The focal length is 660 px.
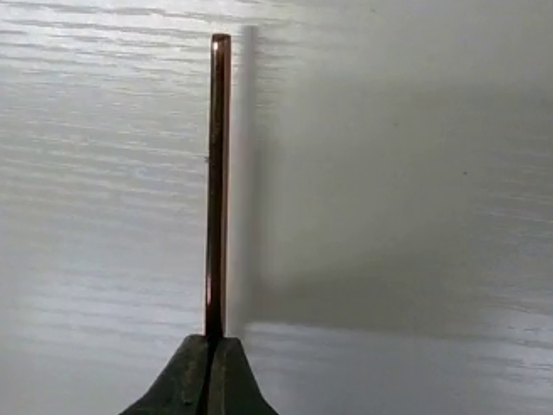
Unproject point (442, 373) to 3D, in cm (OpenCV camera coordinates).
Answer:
(3.9, 3.9, 15.4)

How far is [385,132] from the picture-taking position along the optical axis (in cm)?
13.9

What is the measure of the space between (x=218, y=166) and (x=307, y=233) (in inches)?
0.98

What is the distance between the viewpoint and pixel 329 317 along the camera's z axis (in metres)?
0.153

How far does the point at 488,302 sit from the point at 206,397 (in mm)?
72

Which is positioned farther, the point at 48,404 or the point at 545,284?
the point at 48,404

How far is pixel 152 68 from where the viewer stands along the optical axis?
141mm

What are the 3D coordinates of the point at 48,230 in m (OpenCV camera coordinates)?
(-0.055, 0.006, 0.156)

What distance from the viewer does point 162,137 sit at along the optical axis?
14.5cm

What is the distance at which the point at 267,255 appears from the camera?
151mm

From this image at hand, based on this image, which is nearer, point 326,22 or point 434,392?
point 326,22

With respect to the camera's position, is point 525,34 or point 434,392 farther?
point 434,392

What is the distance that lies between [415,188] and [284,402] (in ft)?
0.205

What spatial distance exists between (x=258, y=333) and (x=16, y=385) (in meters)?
0.070

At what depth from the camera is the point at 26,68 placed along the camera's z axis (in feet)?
0.473

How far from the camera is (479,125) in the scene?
0.136 meters

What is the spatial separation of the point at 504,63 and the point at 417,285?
0.049m

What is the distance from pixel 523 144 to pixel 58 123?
9.9 cm

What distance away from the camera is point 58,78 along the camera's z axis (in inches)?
5.67

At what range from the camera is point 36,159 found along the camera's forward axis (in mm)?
151

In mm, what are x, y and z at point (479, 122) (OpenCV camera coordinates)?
(40, -17, 136)
